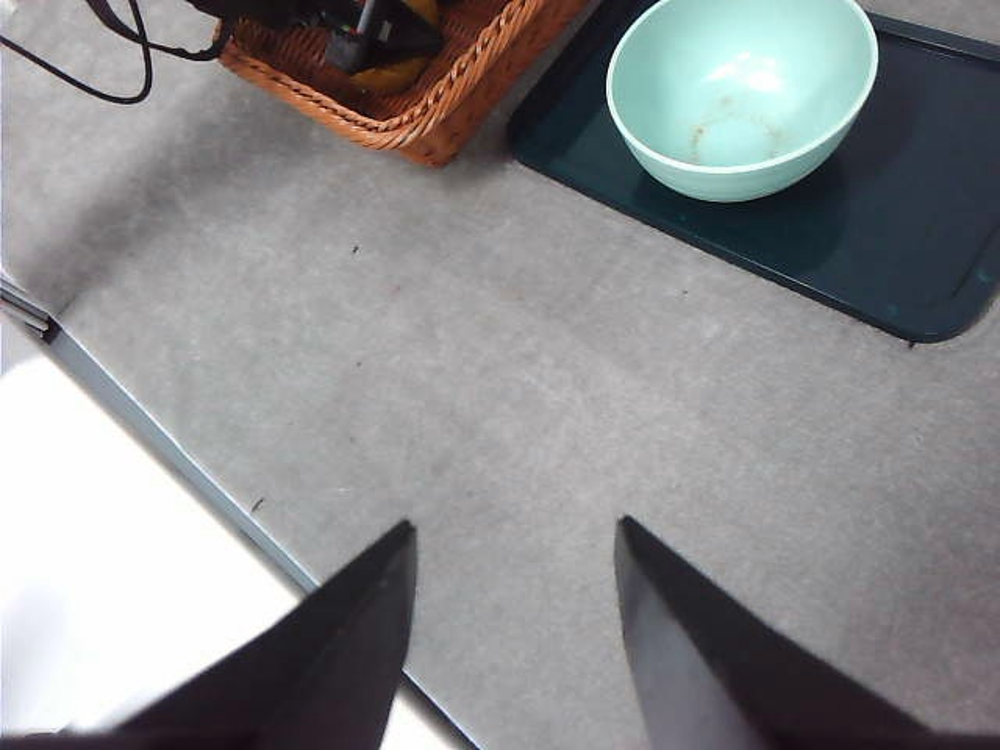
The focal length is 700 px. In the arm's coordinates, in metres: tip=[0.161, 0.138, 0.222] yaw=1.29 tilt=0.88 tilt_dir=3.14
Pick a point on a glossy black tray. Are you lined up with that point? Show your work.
Glossy black tray: pixel (886, 235)
Where the gripper would land, going straight down: (660, 652)
Error right in the image: about 0.121 m
Error up in the image: about 0.183 m
Image right, in the arm's axes = (cos(yaw), sin(yaw)) = (cos(1.29), sin(1.29)) = (0.277, 0.961)
Image up, in the arm's axes = (-sin(yaw), cos(yaw)) = (-0.961, 0.277)
Move = error right * image right + error up * image up = 0.121 * (0.277, 0.961) + 0.183 * (-0.961, 0.277) = (-0.142, 0.167) m
Target = tip + move = (0.161, 0.138) + (-0.142, 0.167) = (0.019, 0.305) m
Length of the move = sqrt((-0.142)^2 + 0.167^2) = 0.219 m
Lined up (within 0.02 m)? 0.219 >= 0.02, so no
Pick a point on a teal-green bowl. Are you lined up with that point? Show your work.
Teal-green bowl: pixel (735, 94)
Where the gripper would land, going straight down: (660, 652)
Error right in the image: about 0.065 m
Error up in the image: about 0.280 m
Image right, in the arm's axes = (cos(yaw), sin(yaw)) = (cos(1.29), sin(1.29)) = (0.277, 0.961)
Image up, in the arm's axes = (-sin(yaw), cos(yaw)) = (-0.961, 0.277)
Move = error right * image right + error up * image up = 0.065 * (0.277, 0.961) + 0.280 * (-0.961, 0.277) = (-0.251, 0.140) m
Target = tip + move = (0.161, 0.138) + (-0.251, 0.140) = (-0.090, 0.278) m
Length of the move = sqrt((-0.251)^2 + 0.140^2) = 0.287 m
Lined up (within 0.02 m)? 0.287 >= 0.02, so no
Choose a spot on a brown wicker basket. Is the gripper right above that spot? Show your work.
Brown wicker basket: pixel (494, 38)
Where the gripper would land, going straight down: (660, 652)
Error right in the image: about -0.054 m
Error up in the image: about 0.298 m
Image right, in the arm's axes = (cos(yaw), sin(yaw)) = (cos(1.29), sin(1.29)) = (0.277, 0.961)
Image up, in the arm's axes = (-sin(yaw), cos(yaw)) = (-0.961, 0.277)
Move = error right * image right + error up * image up = -0.054 * (0.277, 0.961) + 0.298 * (-0.961, 0.277) = (-0.301, 0.031) m
Target = tip + move = (0.161, 0.138) + (-0.301, 0.031) = (-0.140, 0.169) m
Length of the move = sqrt((-0.301)^2 + 0.031^2) = 0.303 m
Lined up (within 0.02 m)? 0.303 >= 0.02, so no
